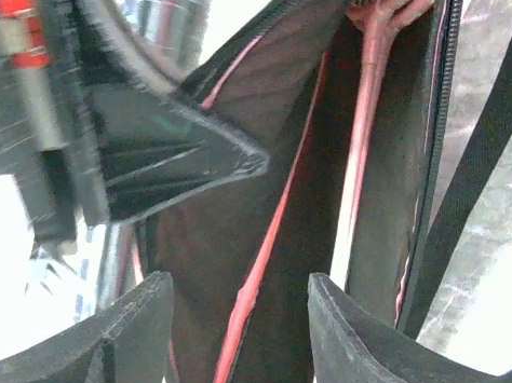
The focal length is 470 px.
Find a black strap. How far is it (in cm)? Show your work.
Position in the image: (509, 94)
Edges: (468, 144), (500, 157)
Size in the image = √((500 - 468)² + (157 - 144)²) = 35 px
Actual size ≈ 2.1 cm
Distance from the camera = focal length · actual size / size in the image = 470 · 2.1 / 35 = 28.2 cm
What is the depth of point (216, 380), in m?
0.417
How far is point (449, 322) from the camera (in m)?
0.309
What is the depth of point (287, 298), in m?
0.379
